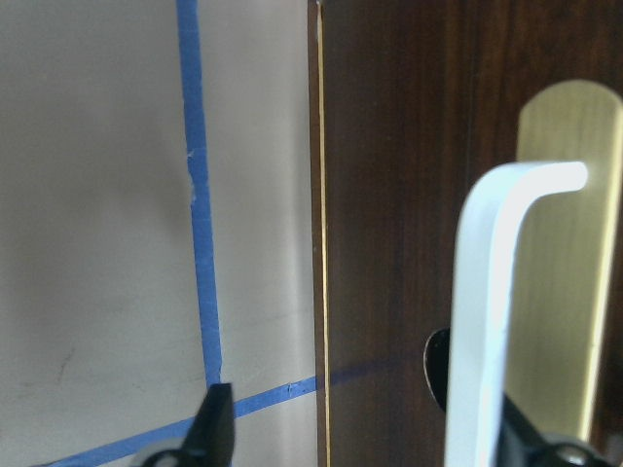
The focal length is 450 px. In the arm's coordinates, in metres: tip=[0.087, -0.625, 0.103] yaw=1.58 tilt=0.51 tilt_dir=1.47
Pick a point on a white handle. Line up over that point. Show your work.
White handle: at (496, 206)
Where the gripper would land: (243, 312)
Gap right in the picture ≈ 0.010 m
Gap up in the picture ≈ 0.071 m
Picture right, in the arm's axes = (cos(yaw), sin(yaw)) = (cos(1.58), sin(1.58)) = (-0.009, 1.000)
Picture up, in the arm's axes = (-sin(yaw), cos(yaw)) = (-1.000, -0.009)
Move = gap right × picture right + gap up × picture up = 0.010 × (-0.009, 1.000) + 0.071 × (-1.000, -0.009) = (-0.071, 0.009) m
Target = tip + move = (0.087, -0.625) + (-0.071, 0.009) = (0.016, -0.616) m
Length of the move = √((-0.071)² + 0.009²) = 0.072 m
Lined up before the move (within 0.02 m)? 0.072 ≥ 0.02, so no
